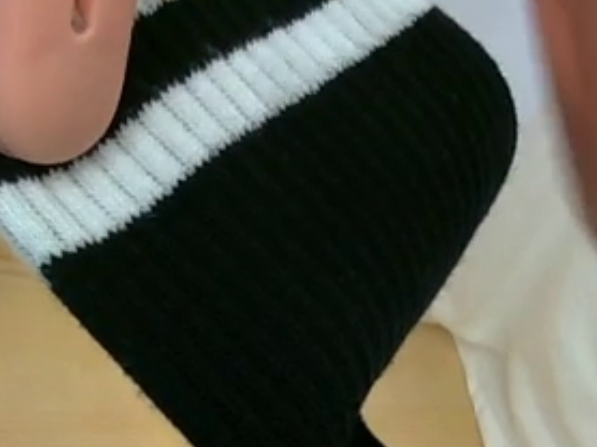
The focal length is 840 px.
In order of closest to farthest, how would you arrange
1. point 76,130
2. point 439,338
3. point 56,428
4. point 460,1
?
point 76,130, point 56,428, point 439,338, point 460,1

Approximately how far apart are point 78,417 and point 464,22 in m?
0.418

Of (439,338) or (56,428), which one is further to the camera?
(439,338)

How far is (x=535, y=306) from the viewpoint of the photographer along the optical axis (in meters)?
0.492

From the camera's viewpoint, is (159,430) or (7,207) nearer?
(7,207)

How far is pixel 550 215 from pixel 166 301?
41.3 centimetres

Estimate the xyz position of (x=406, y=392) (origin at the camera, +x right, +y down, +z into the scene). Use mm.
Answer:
(69, 108, 531)

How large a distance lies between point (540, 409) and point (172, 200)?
1.476ft

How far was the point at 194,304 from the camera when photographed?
0.280ft

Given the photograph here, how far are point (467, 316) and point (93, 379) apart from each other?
0.236 meters

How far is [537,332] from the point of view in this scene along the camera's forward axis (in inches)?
19.36

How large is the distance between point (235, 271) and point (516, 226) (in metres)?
0.416

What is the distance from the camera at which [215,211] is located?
88 mm

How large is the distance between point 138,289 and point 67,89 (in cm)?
2.1

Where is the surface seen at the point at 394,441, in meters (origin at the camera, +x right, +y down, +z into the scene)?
(0.058, 0.132, 0.501)

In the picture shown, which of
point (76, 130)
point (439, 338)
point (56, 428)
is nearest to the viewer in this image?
point (76, 130)

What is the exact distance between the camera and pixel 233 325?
0.281ft

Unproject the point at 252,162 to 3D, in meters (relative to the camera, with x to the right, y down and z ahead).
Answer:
(-0.005, -0.006, 0.089)

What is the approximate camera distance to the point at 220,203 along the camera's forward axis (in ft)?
0.288

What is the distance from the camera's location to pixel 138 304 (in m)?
0.084

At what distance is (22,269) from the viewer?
491 millimetres

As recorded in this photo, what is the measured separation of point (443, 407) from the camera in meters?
0.533
